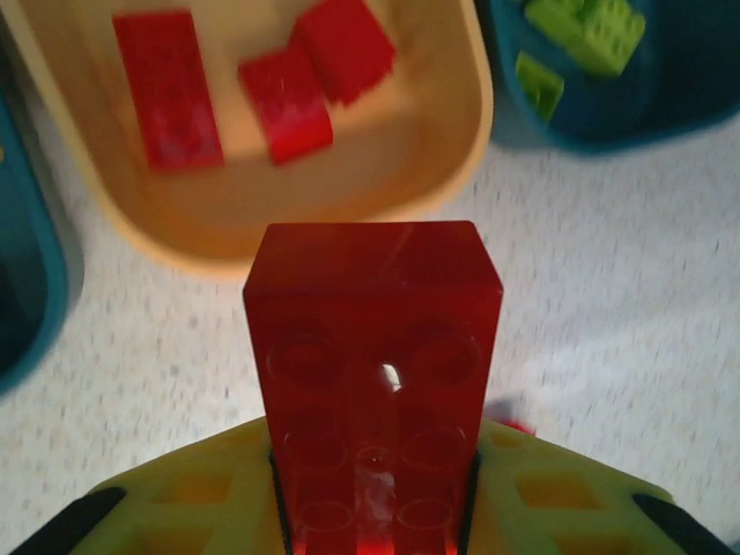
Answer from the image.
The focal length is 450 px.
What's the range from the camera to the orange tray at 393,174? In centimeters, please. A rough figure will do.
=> about 24 centimeters
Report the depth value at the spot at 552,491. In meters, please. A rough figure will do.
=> about 0.07 meters
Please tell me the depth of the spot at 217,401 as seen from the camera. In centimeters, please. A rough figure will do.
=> about 24 centimeters
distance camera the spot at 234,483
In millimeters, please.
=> about 65 millimeters
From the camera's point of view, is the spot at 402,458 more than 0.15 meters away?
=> nope
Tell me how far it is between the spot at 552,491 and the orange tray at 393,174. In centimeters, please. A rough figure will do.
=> about 20 centimeters
